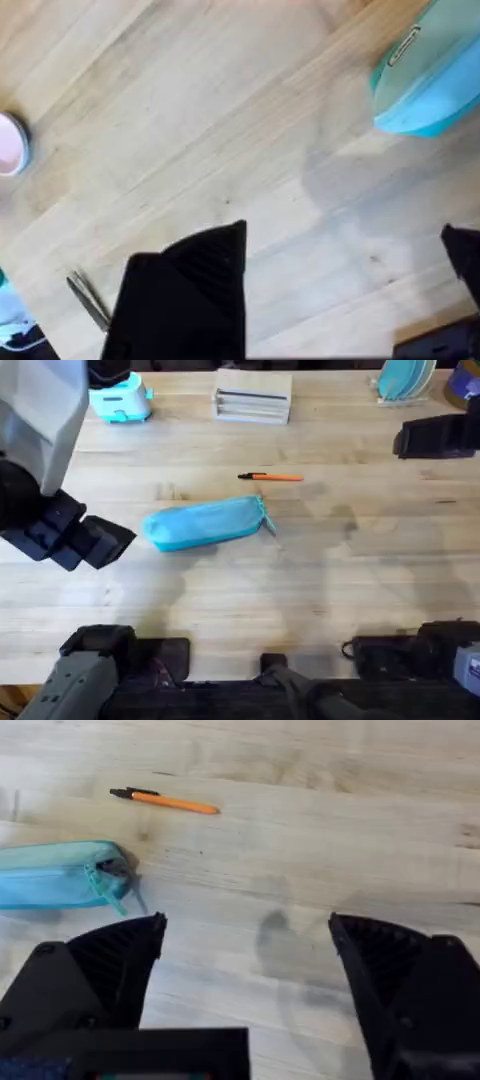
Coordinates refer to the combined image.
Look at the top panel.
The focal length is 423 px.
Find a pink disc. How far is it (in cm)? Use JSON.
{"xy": [1, 142], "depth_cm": 56.1}
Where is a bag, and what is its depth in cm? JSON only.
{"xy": [472, 52], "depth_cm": 27.4}
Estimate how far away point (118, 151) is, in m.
0.492
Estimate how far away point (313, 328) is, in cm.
45.2
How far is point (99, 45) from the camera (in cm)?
47.4
